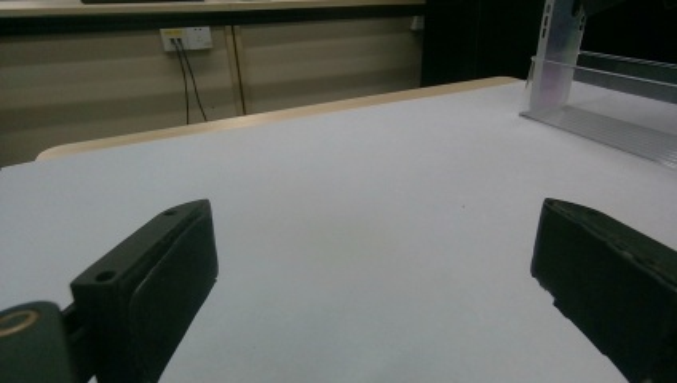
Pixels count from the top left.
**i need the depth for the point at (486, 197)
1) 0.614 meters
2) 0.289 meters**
2

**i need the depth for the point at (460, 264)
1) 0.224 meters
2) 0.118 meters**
1

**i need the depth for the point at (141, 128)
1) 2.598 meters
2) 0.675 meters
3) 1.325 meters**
3

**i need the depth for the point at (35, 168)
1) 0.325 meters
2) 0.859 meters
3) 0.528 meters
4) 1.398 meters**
1

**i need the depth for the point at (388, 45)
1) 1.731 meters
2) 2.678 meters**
1

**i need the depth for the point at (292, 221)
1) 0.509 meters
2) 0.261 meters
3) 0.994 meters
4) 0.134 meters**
2

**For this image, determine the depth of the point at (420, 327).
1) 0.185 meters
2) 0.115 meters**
1

